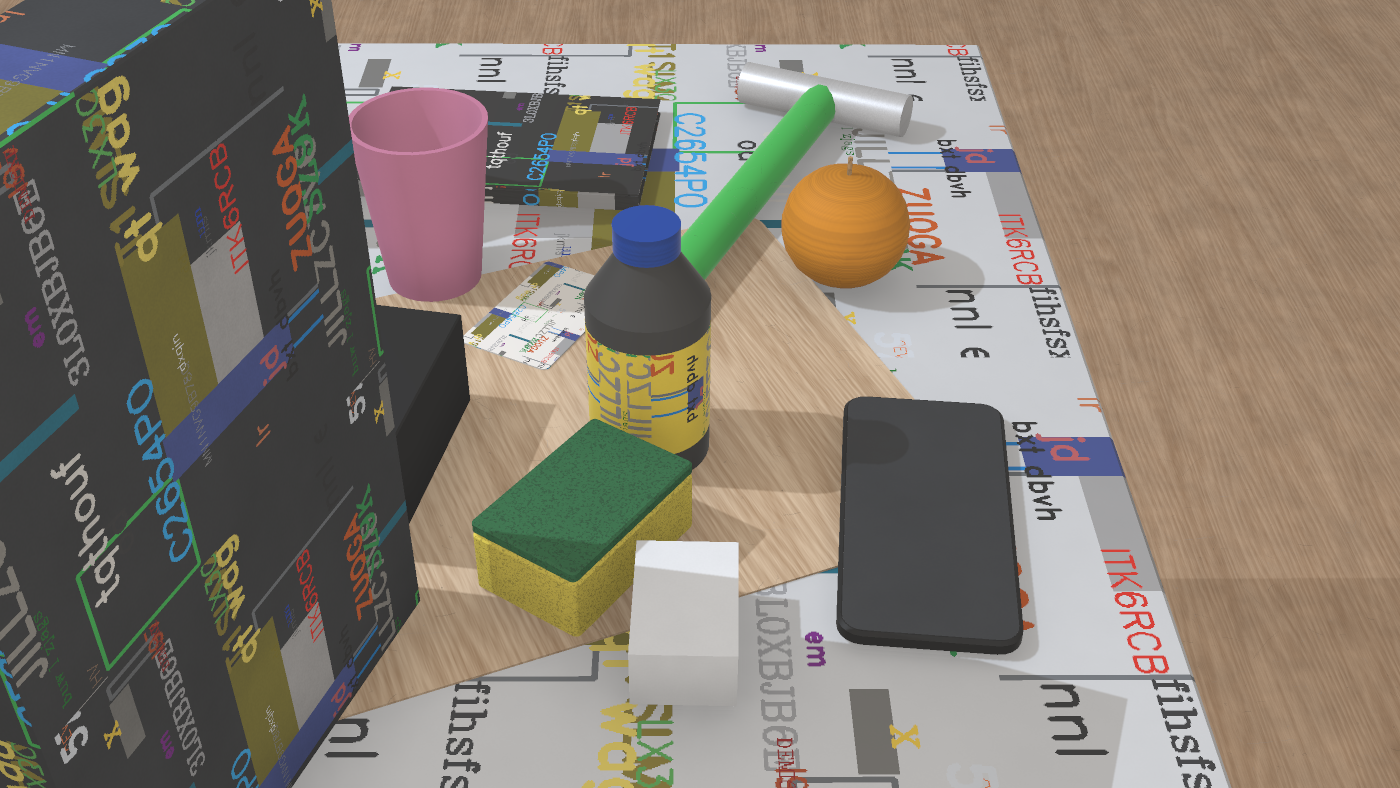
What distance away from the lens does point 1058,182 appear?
2.276m

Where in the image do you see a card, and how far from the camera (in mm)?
(536, 318), 825 mm

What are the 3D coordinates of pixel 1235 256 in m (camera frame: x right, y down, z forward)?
(0.732, -0.188, 2.124)

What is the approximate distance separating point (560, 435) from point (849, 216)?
19.2cm

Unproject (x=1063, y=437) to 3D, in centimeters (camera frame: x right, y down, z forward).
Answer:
(17.6, 2.1, 75.3)

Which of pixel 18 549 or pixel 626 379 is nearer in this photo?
pixel 18 549

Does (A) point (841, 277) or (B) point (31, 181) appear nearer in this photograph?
(B) point (31, 181)

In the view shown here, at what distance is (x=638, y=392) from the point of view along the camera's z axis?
2.268ft

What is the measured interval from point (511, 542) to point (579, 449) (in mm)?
64

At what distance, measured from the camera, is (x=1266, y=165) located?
7.612ft

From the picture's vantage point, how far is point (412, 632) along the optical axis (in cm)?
64.8

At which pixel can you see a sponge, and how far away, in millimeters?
(581, 525), 644 millimeters

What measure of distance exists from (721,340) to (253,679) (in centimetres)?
34.4

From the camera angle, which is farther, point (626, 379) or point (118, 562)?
point (626, 379)

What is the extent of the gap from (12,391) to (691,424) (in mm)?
364

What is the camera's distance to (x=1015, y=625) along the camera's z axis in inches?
25.31

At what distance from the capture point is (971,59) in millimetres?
1075

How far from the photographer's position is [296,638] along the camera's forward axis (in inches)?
22.17

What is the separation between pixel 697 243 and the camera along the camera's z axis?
0.839 m
